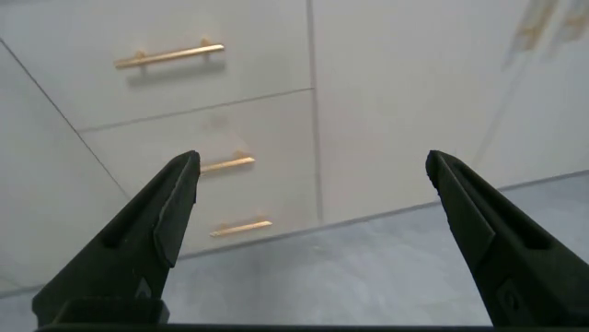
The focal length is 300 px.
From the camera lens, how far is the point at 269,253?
0.946m

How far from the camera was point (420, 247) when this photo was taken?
0.900 metres

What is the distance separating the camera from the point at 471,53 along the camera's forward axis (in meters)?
0.560

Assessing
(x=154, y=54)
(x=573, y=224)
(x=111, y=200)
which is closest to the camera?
(x=154, y=54)

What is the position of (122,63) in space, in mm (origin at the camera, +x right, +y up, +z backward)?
(-251, 150, -441)

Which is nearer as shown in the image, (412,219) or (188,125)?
(188,125)

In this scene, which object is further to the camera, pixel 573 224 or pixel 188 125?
pixel 573 224

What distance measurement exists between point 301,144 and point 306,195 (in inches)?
6.95

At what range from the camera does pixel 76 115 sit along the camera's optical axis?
494 mm

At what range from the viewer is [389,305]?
2.646ft

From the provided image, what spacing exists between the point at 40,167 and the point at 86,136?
0.402 feet

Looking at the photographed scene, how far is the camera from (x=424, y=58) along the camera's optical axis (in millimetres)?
548

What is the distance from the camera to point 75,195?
2.024 ft

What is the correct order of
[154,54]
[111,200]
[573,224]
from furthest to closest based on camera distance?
1. [573,224]
2. [111,200]
3. [154,54]

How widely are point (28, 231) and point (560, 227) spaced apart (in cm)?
142.3

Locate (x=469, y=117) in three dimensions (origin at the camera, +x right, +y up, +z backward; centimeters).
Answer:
(40.9, 10.9, -69.0)

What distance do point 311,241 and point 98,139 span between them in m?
0.651

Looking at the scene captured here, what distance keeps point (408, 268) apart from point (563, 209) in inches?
21.59

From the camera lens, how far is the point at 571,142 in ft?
2.834

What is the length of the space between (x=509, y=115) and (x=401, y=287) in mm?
521

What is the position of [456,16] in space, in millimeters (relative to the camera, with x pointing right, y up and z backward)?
(275, 249, -499)

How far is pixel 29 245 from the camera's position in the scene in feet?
2.330

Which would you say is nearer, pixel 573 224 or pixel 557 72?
pixel 557 72
